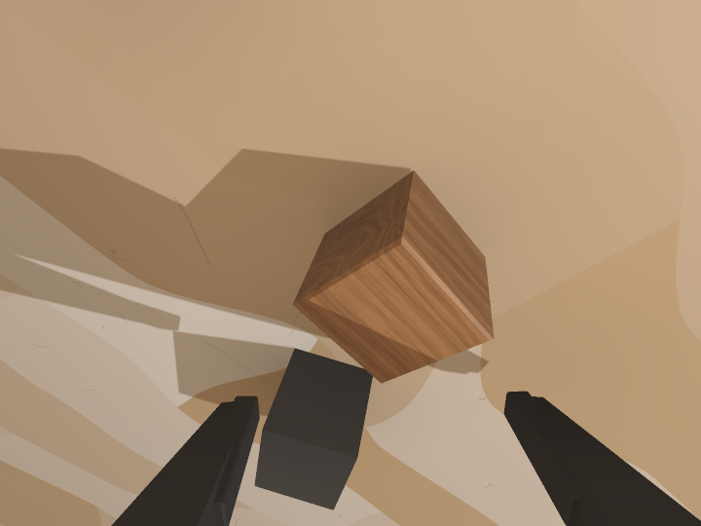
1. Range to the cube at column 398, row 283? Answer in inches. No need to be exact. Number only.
3
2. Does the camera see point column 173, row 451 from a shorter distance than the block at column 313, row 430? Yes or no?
No.
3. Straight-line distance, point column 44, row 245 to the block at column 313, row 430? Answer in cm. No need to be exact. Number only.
11
